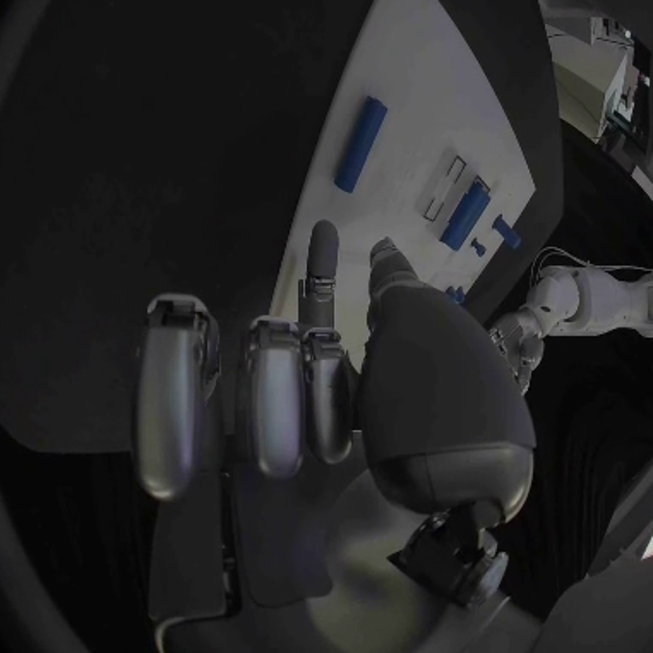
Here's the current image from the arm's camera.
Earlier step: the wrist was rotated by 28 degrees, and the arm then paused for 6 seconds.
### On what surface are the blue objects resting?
A pale, flat board or panel

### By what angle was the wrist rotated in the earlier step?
The wrist was rotated by 28 degrees.

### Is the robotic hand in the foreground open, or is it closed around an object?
The hand appears to be partly open, with no object visible between the tip of its thumb and the extended finger.

### How far away does point (x=300, y=67) sit from the point where this was shot (centimetres)? Just the number.
9.3

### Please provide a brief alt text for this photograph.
Robotic hand above blue parts

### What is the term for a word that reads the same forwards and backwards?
Such a word is called a palindrome.

